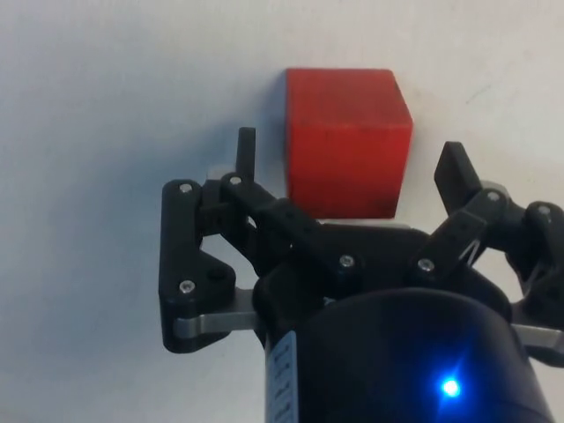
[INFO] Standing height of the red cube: 0.05 m
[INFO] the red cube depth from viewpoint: 0.21 m
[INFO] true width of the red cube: 0.05 m
